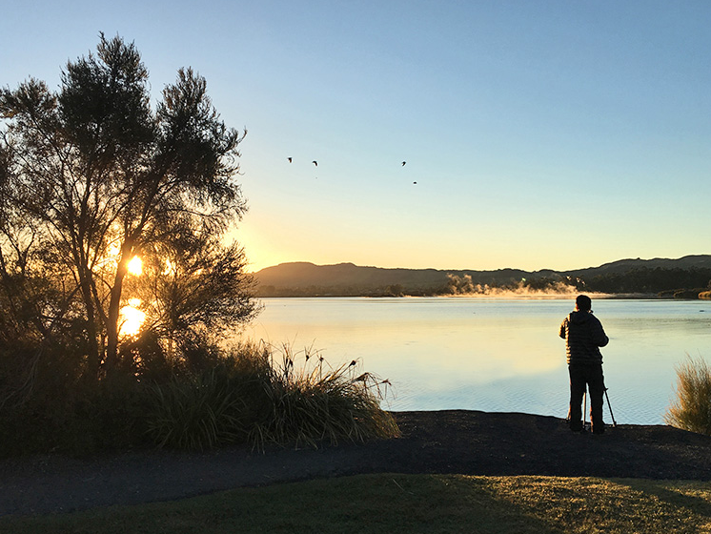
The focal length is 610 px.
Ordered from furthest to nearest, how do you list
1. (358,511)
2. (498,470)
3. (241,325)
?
(241,325) → (498,470) → (358,511)

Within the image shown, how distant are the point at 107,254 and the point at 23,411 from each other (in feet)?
12.2

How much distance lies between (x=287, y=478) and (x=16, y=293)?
5.52 metres

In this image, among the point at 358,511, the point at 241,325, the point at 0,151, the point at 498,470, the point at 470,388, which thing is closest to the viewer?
the point at 358,511

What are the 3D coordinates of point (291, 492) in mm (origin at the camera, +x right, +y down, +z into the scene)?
(-658, 2309, 6283)

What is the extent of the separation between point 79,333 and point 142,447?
2.13m

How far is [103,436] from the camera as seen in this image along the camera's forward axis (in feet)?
25.4

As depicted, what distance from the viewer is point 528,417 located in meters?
9.92

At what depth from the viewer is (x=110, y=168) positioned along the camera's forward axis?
34.1 ft

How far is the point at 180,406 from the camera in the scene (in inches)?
320

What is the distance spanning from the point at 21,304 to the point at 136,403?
2867mm

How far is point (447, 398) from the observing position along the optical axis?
1328 centimetres

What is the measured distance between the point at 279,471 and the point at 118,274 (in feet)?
16.9

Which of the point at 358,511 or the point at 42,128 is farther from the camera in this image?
the point at 42,128

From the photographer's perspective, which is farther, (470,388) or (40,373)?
(470,388)

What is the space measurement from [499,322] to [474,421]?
2691cm

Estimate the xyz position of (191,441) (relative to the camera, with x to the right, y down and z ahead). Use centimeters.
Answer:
(-212, 225, 794)

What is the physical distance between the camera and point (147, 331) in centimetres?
1052

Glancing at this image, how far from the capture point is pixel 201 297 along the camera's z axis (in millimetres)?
11154

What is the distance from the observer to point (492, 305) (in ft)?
205

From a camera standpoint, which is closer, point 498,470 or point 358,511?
point 358,511

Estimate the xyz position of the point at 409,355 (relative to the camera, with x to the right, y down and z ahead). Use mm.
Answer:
(1771, 2896, 20039)

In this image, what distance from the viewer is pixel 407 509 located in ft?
18.8
